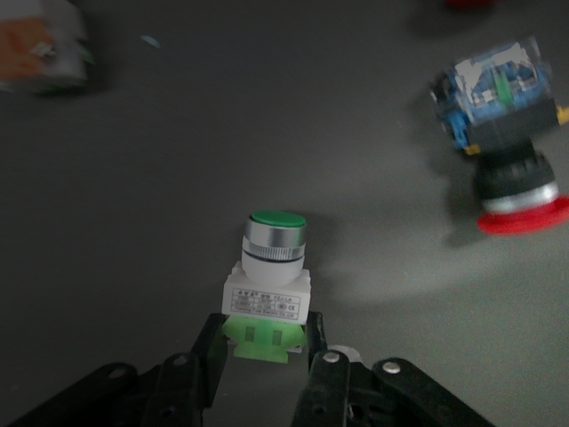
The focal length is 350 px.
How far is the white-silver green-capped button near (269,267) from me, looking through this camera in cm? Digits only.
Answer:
14.6
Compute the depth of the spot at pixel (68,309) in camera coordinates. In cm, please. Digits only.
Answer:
18.6
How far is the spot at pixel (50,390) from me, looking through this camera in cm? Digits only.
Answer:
19.4
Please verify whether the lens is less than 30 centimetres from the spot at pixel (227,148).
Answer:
yes
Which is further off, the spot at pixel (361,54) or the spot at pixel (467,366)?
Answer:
spot at pixel (467,366)
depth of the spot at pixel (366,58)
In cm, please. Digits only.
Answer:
16.3
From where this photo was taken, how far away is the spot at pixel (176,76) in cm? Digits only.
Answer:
16.5
